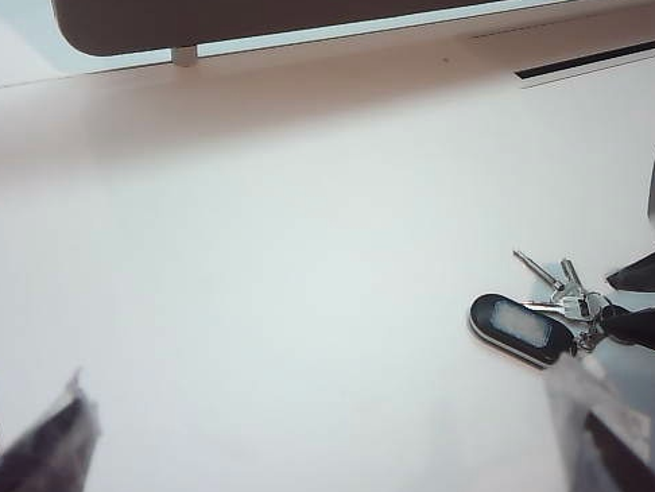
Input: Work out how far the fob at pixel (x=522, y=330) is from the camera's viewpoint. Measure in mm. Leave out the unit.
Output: 387
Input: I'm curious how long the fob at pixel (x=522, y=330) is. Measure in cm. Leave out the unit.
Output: 6.3
